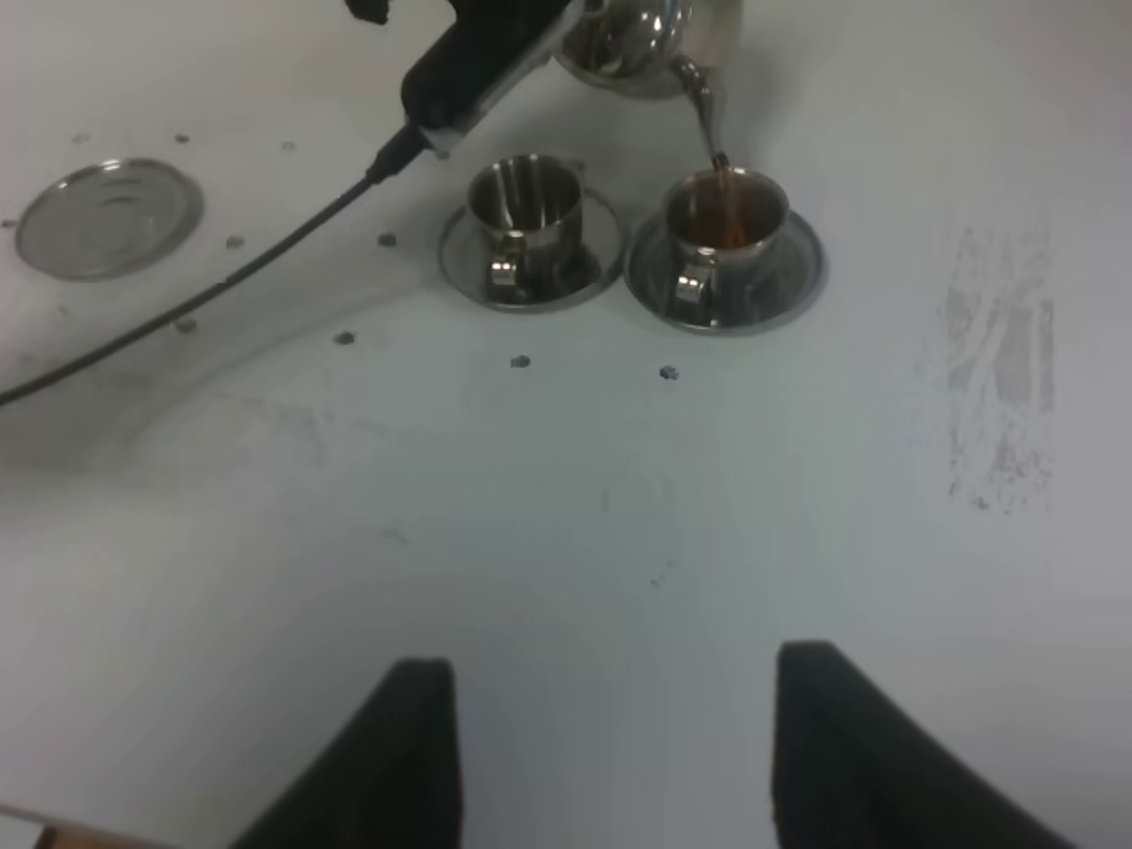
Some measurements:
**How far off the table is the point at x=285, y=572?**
The point at x=285, y=572 is 0.0 inches above the table.

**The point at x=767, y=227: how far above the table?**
The point at x=767, y=227 is 1.2 inches above the table.

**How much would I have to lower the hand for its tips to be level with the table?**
The fingertips are 9.7 inches off the table.

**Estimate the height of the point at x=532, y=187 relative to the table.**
Relative to the table, the height of the point at x=532, y=187 is 1.2 inches.

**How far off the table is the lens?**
The lens's height over the table is 14.1 inches.

